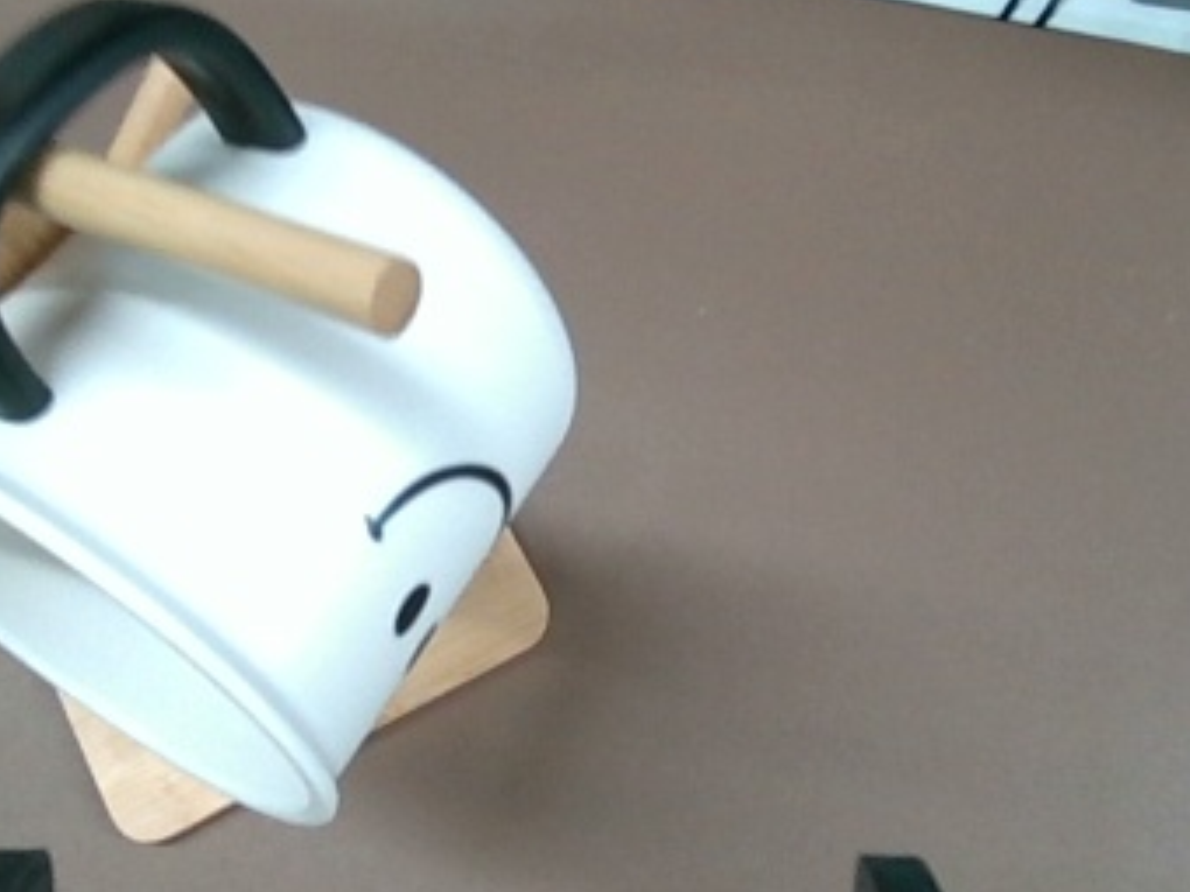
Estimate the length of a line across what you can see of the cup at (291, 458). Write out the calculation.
Physical span ≈ 8.2 cm
Edges: (29, 280), (469, 579)
Span in pixels = √((469 - 29)² + (579 - 280)²) = 532 px
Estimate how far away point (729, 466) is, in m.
0.489
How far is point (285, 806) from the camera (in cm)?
22.9
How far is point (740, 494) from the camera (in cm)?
48.6
